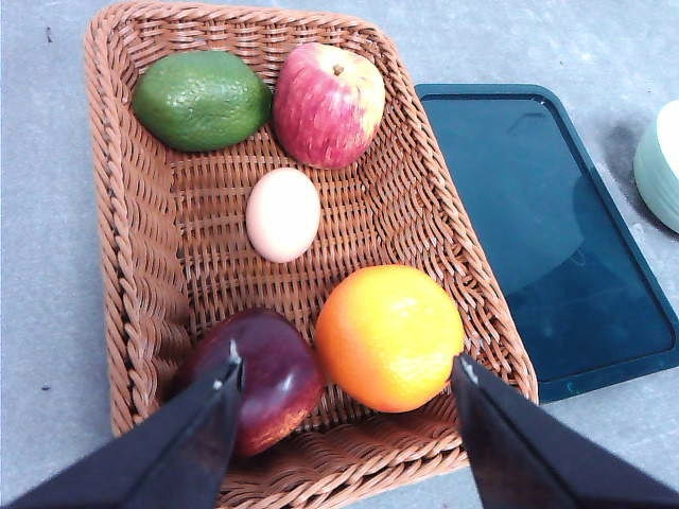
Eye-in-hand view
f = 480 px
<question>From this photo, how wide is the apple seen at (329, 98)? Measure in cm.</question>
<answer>6.6</answer>
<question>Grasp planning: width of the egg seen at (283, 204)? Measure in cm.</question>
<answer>4.2</answer>
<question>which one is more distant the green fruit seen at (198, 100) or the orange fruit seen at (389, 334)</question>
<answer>green fruit</answer>
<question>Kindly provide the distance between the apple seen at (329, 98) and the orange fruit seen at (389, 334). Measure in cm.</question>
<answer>14.3</answer>
